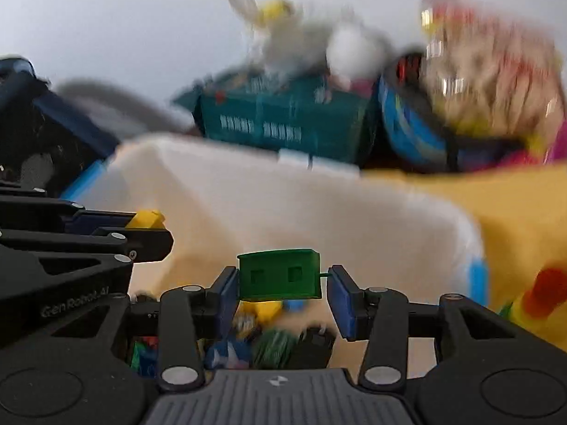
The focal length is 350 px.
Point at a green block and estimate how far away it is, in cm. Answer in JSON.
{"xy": [289, 274], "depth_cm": 13.2}
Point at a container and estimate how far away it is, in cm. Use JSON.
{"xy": [227, 203], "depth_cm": 27.9}
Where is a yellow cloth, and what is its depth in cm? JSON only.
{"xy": [523, 209], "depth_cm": 29.9}
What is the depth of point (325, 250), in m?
0.270
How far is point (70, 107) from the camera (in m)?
0.594
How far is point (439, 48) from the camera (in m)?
0.426
